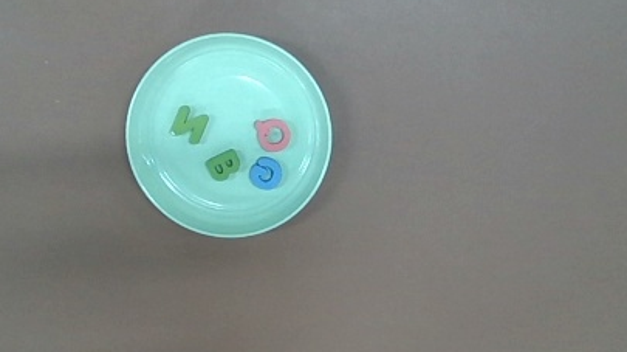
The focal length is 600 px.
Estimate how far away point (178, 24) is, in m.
0.582
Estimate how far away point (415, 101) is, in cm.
59.2
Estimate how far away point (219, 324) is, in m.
0.639
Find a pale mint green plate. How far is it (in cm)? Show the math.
Location: (215, 82)
Edges: (126, 135), (332, 135)
Apparent span = 332 - 126 = 206 px
Physical span ≈ 19.8 cm
Distance = focal length × physical span / apparent span = 600 × 19.8 / 206 = 57.7 cm
